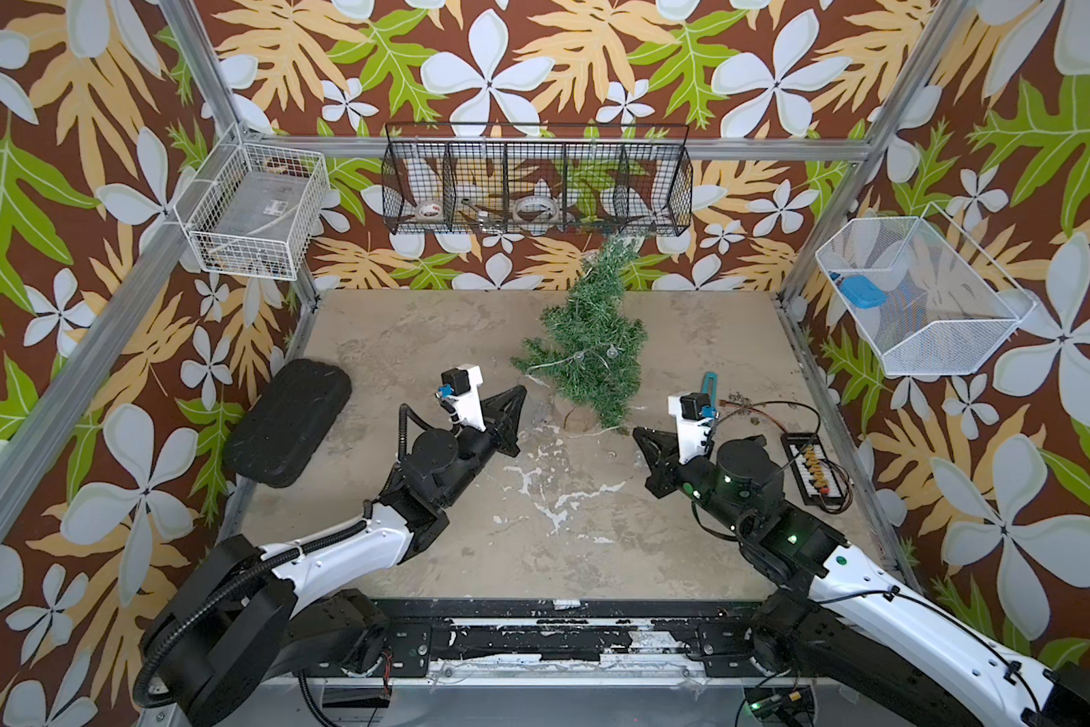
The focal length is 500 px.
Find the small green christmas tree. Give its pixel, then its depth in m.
(592, 349), 0.786 m
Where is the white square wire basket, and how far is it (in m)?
(255, 209), 0.875 m
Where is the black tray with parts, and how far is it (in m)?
(808, 453), 0.947 m
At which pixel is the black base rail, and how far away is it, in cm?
(678, 636), 77.4 cm
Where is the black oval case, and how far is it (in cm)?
(279, 436), 91.1 cm
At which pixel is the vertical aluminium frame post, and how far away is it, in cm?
(863, 168), 97.7 cm
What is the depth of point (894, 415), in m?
0.910
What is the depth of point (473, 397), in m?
0.686
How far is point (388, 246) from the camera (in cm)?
116.5
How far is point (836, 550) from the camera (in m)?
0.546
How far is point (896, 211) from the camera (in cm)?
91.1
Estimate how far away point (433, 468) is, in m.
0.597
